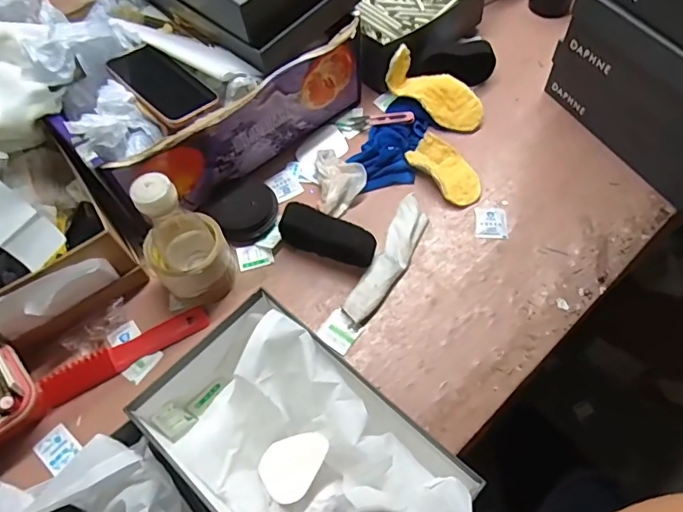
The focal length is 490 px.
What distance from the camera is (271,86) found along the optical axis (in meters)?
0.633

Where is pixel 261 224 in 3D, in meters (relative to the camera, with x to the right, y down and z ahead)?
(-0.108, -0.043, 0.677)

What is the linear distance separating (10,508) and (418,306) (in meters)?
0.451

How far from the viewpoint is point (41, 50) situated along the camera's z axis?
0.561 metres

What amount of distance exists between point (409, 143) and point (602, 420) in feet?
2.901

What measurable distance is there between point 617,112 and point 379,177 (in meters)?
0.346

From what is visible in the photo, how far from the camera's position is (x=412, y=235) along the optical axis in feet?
2.129

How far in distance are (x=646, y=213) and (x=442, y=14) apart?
43.0cm

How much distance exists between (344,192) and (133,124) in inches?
10.88

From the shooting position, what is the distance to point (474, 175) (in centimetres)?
69.7

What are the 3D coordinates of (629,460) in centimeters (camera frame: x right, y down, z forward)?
(68.8, 48.9, 112.5)

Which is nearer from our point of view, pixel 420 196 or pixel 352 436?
pixel 352 436

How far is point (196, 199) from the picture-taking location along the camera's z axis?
685 mm

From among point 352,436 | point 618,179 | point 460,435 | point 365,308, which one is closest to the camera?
point 352,436

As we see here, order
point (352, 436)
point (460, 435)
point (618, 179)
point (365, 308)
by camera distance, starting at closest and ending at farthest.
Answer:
point (352, 436) → point (460, 435) → point (365, 308) → point (618, 179)

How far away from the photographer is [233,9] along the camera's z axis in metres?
0.581

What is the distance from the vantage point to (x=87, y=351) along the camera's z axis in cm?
61.2

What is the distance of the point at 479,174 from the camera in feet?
2.324

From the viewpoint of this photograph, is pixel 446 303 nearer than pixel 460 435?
No

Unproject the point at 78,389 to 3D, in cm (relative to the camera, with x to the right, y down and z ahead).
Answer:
(-30.2, 15.4, 58.8)

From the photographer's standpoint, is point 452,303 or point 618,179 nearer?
point 452,303

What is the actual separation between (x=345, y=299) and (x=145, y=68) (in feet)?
1.363

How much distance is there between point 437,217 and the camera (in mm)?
680
